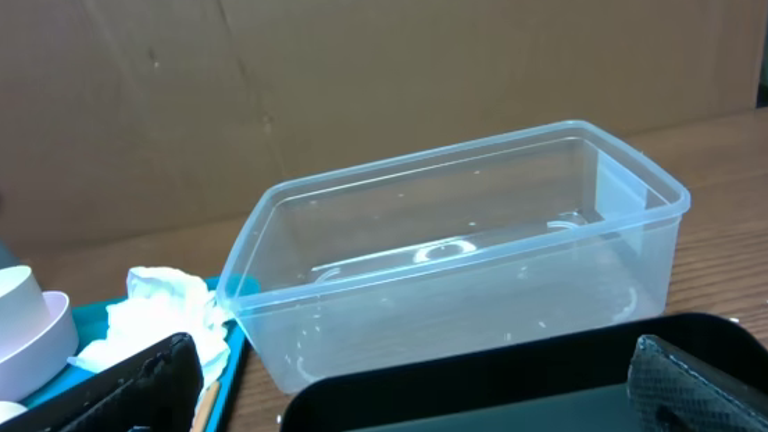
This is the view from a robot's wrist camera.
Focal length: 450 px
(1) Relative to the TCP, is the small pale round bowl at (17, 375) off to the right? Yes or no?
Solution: no
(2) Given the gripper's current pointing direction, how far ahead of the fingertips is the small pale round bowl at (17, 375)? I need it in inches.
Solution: 7.6 inches
